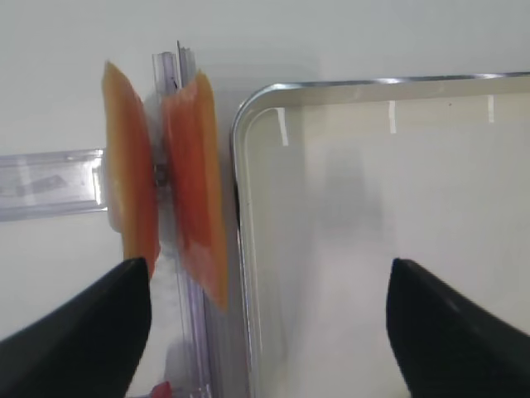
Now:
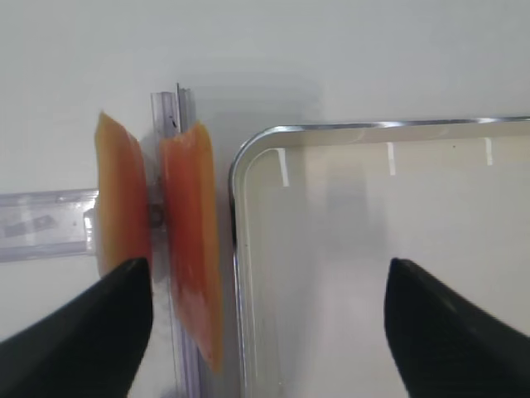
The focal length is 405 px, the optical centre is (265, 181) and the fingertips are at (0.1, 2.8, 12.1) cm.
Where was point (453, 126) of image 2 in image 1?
[448, 82]
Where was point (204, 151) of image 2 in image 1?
[206, 100]
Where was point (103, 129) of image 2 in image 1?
[109, 79]
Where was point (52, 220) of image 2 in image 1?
[61, 180]
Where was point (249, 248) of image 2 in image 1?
[251, 206]
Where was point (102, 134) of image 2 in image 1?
[109, 84]
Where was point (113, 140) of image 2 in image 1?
[119, 89]
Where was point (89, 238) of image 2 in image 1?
[98, 195]
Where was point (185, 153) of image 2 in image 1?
[188, 107]
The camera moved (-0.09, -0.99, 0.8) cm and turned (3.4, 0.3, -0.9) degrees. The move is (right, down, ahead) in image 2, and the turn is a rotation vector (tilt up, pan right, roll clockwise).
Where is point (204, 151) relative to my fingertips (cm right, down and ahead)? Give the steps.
Match in image 1: (206, 100)
Lens distortion: small
With the camera's turn undone = (206, 100) rotated by (-3.4, -0.3, 0.9) degrees = (206, 124)
Parallax in y = 124 - 151 = -27 px
Pixels from centre = 124 - 181 = -57 px
Depth = (focal length * move down - pixels from centre * move ahead) / parallax = (405 * (-0.99) - (-57) * 0.8) / (-27) = (-400.95 - (-45.6)) / (-27) = -355.35 / (-27) = 13.2 cm
Right of the camera = (x - centre x) * depth / focal length = (204 - 265) * 13.2 / 405 = -2.0 cm
Down from the camera = (y - centre y) * depth / focal length = (151 - 181) * 13.2 / 405 = -1.0 cm
Offset = (right, down, depth) - fingertips = (-2.0, -1.0, 13.2) - (0.1, 2.8, 12.1) = (-2.1, -3.8, 1.1) cm
Between the fingers? no
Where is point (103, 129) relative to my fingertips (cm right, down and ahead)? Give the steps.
Match in image 1: (109, 79)
Lens distortion: small
With the camera's turn undone = (109, 79) rotated by (-3.4, -0.3, 0.9) degrees = (110, 102)
Parallax in y = 102 - 129 = -27 px
Pixels from centre = 102 - 181 = -79 px
Depth = (focal length * move down - pixels from centre * move ahead) / parallax = (405 * (-0.99) - (-79) * 0.8) / (-27) = (-400.95 - (-63.2)) / (-27) = -337.75 / (-27) = 12.5 cm
Right of the camera = (x - centre x) * depth / focal length = (103 - 265) * 12.5 / 405 = -5.0 cm
Down from the camera = (y - centre y) * depth / focal length = (129 - 181) * 12.5 / 405 = -1.6 cm
Offset = (right, down, depth) - fingertips = (-5.0, -1.6, 12.5) - (0.1, 2.8, 12.1) = (-5.1, -4.4, 0.4) cm
Between the fingers? no
